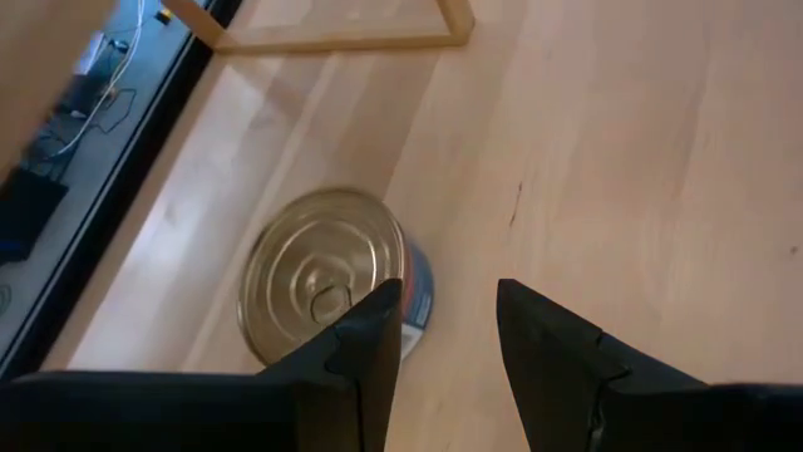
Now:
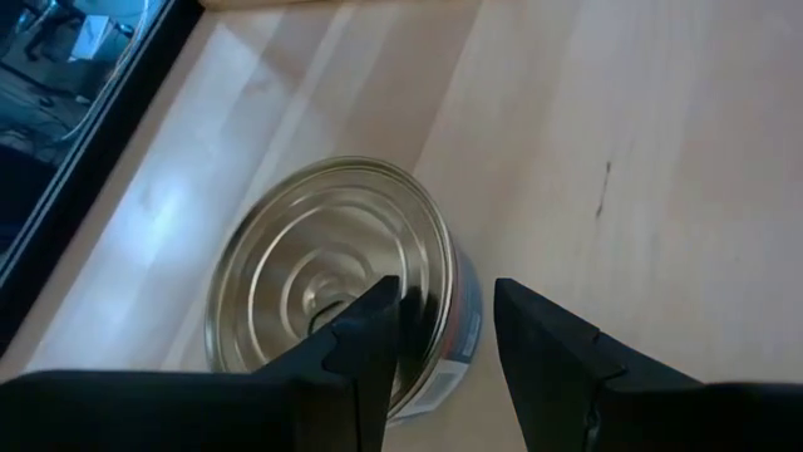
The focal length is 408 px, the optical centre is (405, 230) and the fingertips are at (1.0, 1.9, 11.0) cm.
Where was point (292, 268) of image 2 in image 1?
[298, 266]
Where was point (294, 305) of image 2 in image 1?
[299, 291]
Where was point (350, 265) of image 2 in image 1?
[338, 262]
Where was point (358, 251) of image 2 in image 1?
[343, 252]
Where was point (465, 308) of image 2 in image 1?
[416, 289]
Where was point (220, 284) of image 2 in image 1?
[245, 279]
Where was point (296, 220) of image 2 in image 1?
[299, 231]
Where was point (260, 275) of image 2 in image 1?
[274, 272]
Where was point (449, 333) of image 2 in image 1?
[404, 306]
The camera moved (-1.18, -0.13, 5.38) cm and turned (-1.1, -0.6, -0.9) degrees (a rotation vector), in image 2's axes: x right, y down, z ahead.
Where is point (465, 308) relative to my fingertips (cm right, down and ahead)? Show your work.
Same point in image 1: (416, 289)
Lens distortion: small
With the camera's turn undone = (416, 289) rotated by (1.1, 0.6, 0.9) degrees = (419, 281)
Parallax in x = 419 - 465 = -46 px
Pixels from centre = 419 - 405 = 14 px
Depth = (focal length · move right - pixels from centre · move ahead) / parallax = (408 · (-1.18) - 14 · 5.38) / (-46) = (-481.44 - 75.32) / (-46) = -556.76 / (-46) = 12.1 cm
Right of the camera = (x - centre x) · depth / focal length = (465 - 405) · 12.1 / 408 = 1.8 cm
Down from the camera = (y - centre y) · depth / focal length = (308 - 230) · 12.1 / 408 = 2.3 cm
From the fingertips = (right, down, depth) - fingertips = (1.8, 2.3, 12.1) - (1.0, 1.9, 11.0) = (0.8, 0.4, 1.1) cm
Between the fingers? maybe
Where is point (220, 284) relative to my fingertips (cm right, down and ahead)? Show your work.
Same point in image 1: (245, 279)
Lens distortion: small
With the camera's turn undone = (245, 279) rotated by (1.1, 0.6, 0.9) degrees = (250, 268)
Parallax in x = 250 - 220 = 30 px
Pixels from centre = 250 - 405 = -155 px
Depth = (focal length · move right - pixels from centre · move ahead) / parallax = (408 · (-1.18) - (-155) · 5.38) / 30 = (-481.44 - (-833.9)) / 30 = 352.46 / 30 = 11.7 cm
Right of the camera = (x - centre x) · depth / focal length = (220 - 405) · 11.7 / 408 = -5.3 cm
Down from the camera = (y - centre y) · depth / focal length = (284 - 230) · 11.7 / 408 = 1.5 cm
From the fingertips = (right, down, depth) - fingertips = (-5.3, 1.5, 11.7) - (1.0, 1.9, 11.0) = (-6.3, -0.4, 0.7) cm
Between the fingers? no
